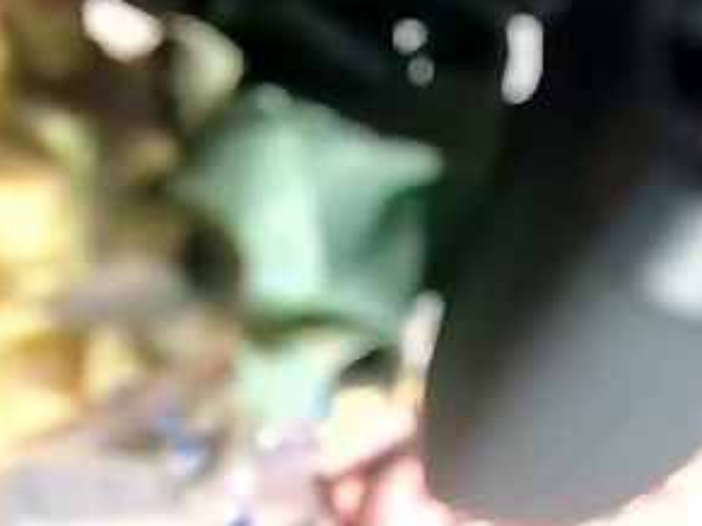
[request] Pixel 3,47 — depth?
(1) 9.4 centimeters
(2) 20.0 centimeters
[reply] (1)
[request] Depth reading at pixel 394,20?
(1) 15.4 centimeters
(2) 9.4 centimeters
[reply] (2)
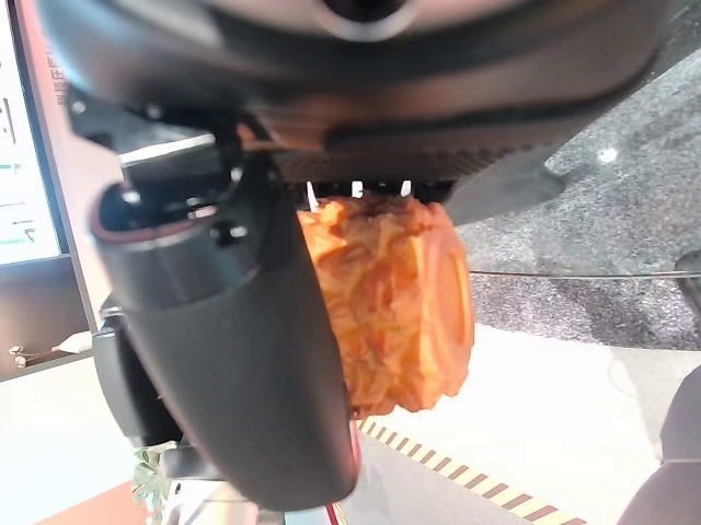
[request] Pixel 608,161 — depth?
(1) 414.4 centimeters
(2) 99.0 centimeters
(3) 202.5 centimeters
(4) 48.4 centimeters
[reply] (4)
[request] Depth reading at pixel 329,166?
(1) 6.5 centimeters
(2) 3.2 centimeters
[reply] (1)
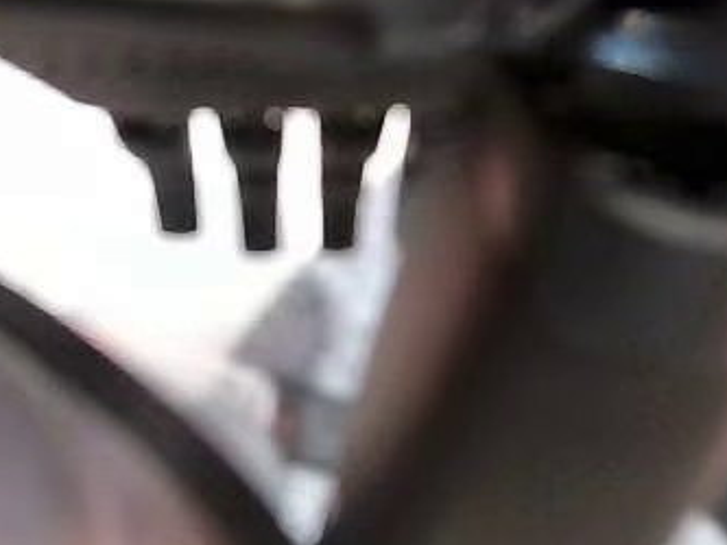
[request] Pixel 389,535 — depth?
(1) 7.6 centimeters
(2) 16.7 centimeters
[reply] (1)
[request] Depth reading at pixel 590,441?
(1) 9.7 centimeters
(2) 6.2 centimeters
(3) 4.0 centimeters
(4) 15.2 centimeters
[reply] (2)
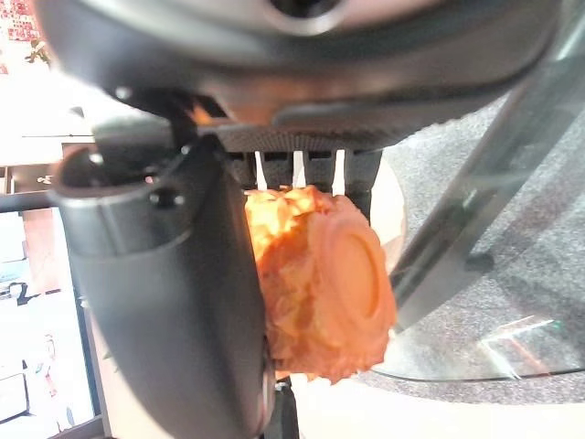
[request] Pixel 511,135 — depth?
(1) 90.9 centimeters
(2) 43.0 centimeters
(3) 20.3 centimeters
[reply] (3)
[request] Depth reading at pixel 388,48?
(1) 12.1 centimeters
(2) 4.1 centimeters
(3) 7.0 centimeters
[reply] (2)
